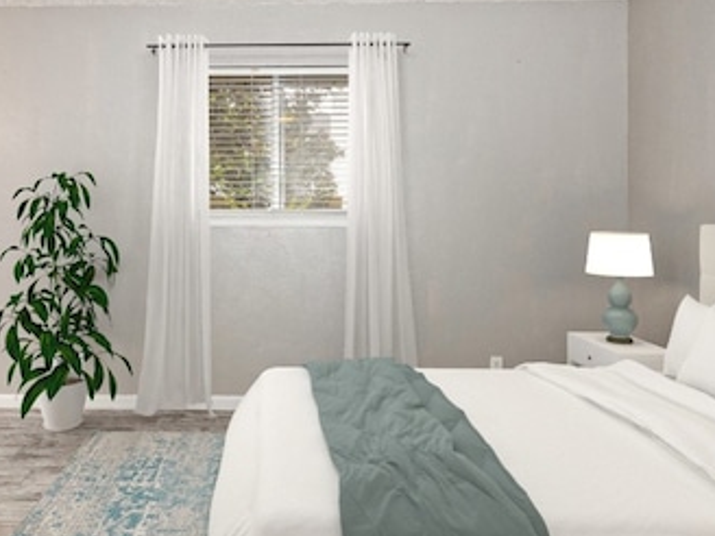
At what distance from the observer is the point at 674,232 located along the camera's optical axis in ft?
14.4

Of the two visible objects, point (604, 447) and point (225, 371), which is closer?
point (604, 447)

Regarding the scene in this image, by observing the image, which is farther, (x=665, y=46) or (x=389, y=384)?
(x=665, y=46)

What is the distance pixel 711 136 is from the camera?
3978mm

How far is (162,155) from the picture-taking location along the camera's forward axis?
4.47 meters

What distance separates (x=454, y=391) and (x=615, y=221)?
2.42 meters

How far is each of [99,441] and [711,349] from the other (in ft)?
9.59

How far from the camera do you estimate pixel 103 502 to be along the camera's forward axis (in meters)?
3.19

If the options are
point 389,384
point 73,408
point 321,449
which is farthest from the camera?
point 73,408

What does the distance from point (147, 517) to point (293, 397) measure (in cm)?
88

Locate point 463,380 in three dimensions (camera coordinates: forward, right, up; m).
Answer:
(3.13, 0.40, -0.44)

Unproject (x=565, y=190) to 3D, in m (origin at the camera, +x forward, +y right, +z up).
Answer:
(4.87, 1.26, 0.49)

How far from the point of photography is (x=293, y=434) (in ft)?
7.60

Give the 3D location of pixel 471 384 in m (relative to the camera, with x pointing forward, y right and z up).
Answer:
(3.07, 0.43, -0.45)

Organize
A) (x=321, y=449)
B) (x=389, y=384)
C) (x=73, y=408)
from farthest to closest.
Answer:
(x=73, y=408) > (x=389, y=384) > (x=321, y=449)

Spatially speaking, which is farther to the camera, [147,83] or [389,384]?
[147,83]

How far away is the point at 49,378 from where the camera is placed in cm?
407

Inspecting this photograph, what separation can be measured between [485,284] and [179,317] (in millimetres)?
1897

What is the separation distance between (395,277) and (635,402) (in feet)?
6.95

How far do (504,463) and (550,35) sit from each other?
10.9ft

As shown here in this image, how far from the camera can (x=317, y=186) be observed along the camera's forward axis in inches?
187

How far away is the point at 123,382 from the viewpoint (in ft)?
15.3

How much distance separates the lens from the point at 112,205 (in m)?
4.58
